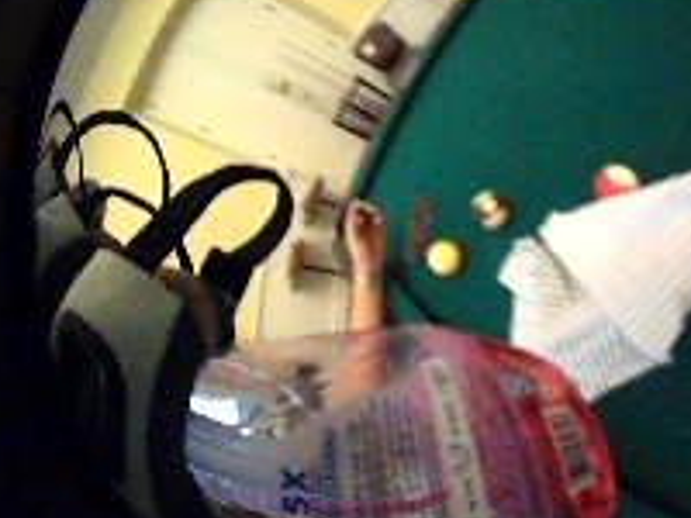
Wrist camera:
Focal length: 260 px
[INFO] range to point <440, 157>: 21in
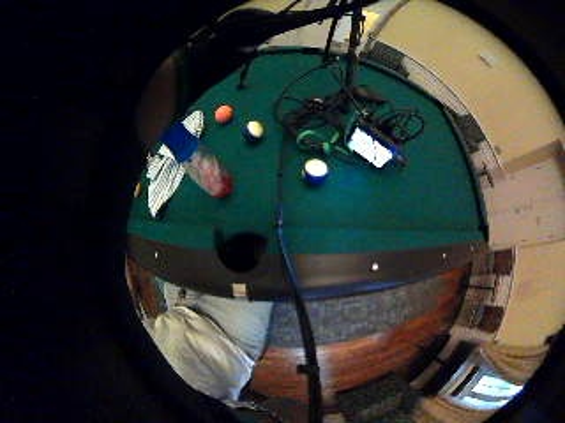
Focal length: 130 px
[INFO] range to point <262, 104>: 14in
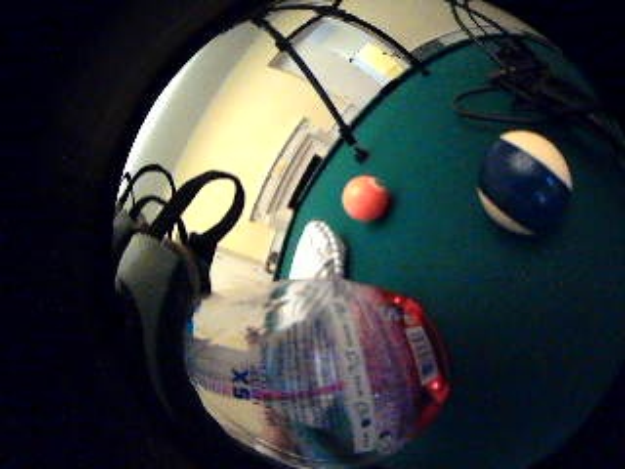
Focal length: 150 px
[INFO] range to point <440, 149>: 6in
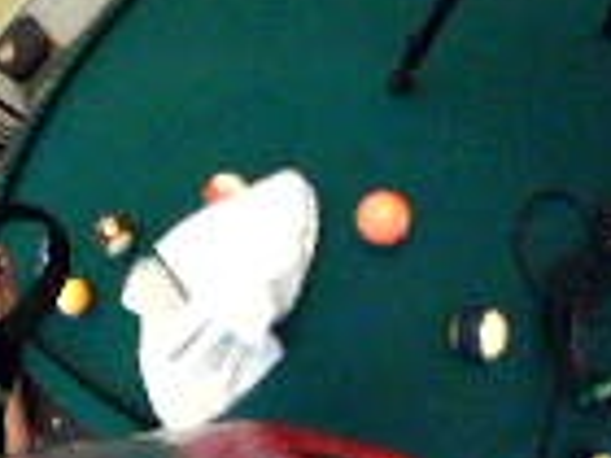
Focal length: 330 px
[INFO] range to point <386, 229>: 13in
